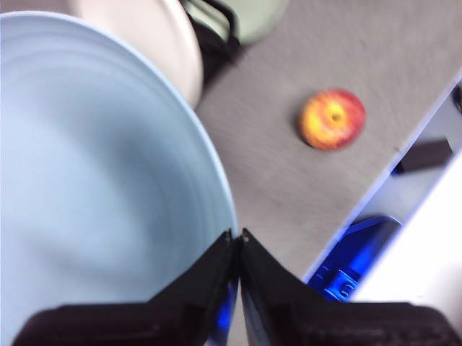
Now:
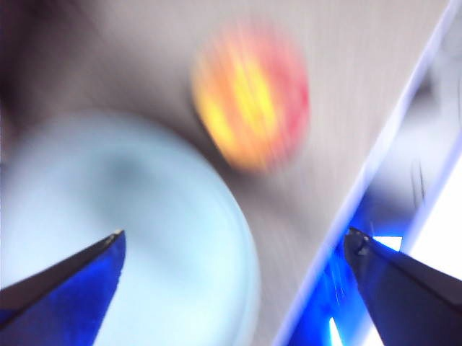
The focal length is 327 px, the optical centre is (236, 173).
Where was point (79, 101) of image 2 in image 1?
[208, 95]
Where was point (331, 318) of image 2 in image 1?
on the gripper
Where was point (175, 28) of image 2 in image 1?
[274, 58]
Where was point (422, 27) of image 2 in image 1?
[433, 75]
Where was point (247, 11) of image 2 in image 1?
[322, 53]
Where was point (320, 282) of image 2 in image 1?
on the gripper
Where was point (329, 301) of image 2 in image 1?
on the gripper
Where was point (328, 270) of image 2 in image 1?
on the gripper
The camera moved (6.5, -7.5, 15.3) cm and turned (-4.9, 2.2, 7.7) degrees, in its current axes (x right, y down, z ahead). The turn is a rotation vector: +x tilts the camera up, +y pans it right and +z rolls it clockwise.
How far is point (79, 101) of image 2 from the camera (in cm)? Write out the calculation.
In image 1: (208, 95)
Lens distortion: small
Without the rotation = (208, 95) rotated by (4.9, -2.2, -7.7) degrees = (182, 70)
Disparity in x = 182 - 79 = 103 px
Pixels from centre = 182 - 236 = -54 px
Depth = (focal length × move right - pixels from centre × move ahead) / disparity = (327 × 6.5 - (-54) × 15.3) / 103 = (2125.5 - (-826.2)) / 103 = 2951.7 / 103 = 28.7 cm
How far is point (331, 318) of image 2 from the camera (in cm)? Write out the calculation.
In image 1: it moves with the camera, so can't triangulate
Estimated depth ≈ 8.3 cm
